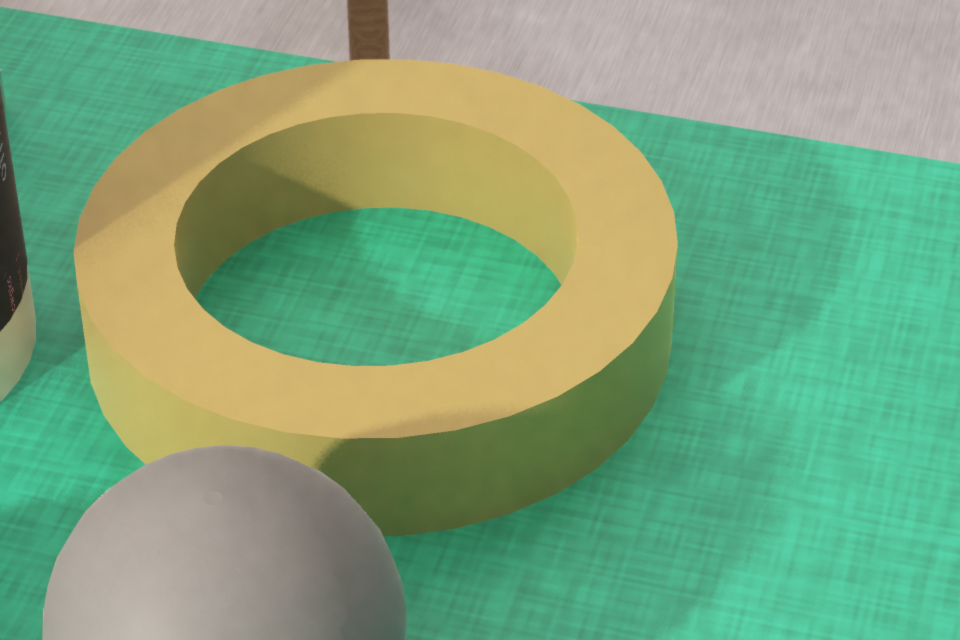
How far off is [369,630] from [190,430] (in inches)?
3.15

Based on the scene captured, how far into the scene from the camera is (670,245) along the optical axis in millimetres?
480

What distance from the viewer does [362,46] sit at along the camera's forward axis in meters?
1.76

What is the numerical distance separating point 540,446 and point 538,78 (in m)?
1.46

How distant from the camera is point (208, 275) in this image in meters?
0.51

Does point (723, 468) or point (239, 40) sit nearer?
point (723, 468)

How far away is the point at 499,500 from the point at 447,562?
0.01 metres

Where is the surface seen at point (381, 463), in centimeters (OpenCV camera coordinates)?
(-1.7, 2.5, 44.5)

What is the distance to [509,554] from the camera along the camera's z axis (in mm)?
453

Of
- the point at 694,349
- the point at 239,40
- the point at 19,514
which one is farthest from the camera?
the point at 239,40

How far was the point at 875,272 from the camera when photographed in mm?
512

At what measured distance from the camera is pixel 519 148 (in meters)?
0.50

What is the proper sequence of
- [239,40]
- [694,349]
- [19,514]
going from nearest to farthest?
[19,514] < [694,349] < [239,40]

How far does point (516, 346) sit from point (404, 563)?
44 millimetres

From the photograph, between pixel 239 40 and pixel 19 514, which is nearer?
pixel 19 514

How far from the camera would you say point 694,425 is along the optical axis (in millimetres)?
478

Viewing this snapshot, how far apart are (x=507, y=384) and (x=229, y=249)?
8.8 centimetres

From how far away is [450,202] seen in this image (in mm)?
524

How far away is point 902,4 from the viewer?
1973 mm

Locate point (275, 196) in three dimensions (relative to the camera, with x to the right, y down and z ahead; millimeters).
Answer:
(-41, -25, 518)

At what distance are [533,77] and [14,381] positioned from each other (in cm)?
143.4

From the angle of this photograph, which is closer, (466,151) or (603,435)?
(603,435)

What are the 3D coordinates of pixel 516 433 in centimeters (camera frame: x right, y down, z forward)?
(0.6, 2.0, 44.9)
